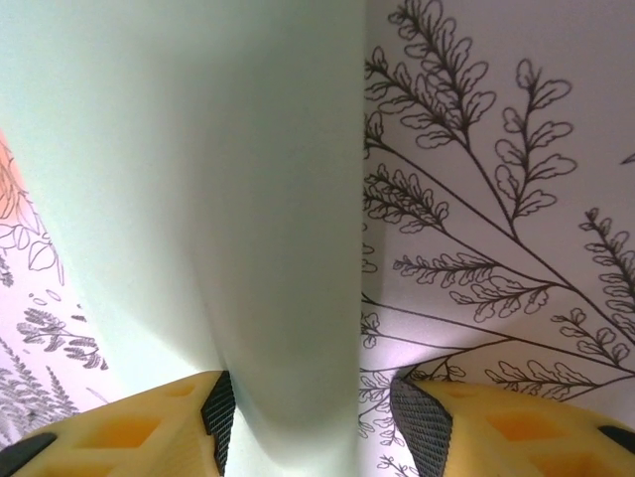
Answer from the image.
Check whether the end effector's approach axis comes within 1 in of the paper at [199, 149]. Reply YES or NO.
NO.
